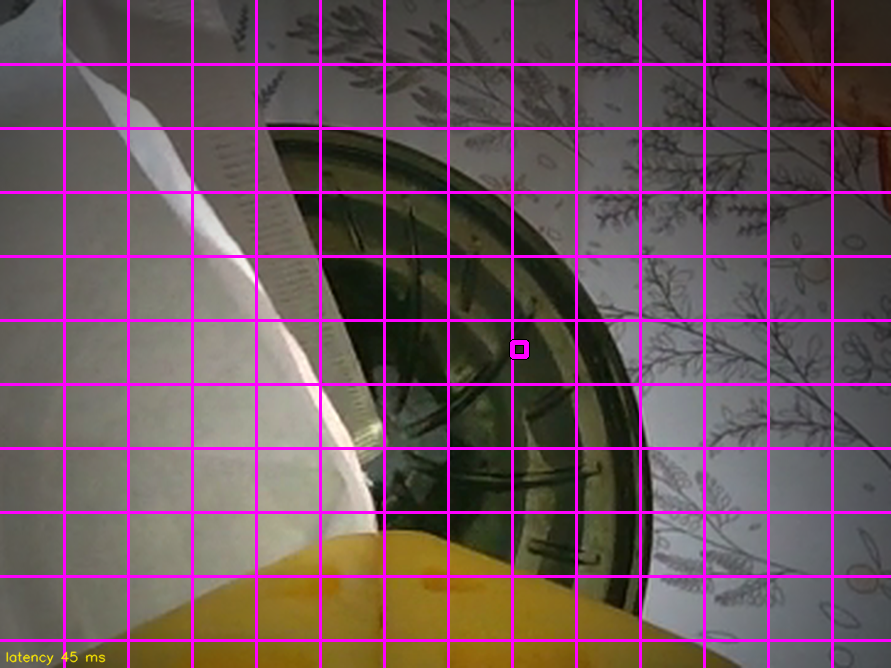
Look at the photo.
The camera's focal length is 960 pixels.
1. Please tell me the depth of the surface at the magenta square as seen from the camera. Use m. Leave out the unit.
0.142
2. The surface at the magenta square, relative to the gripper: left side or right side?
right
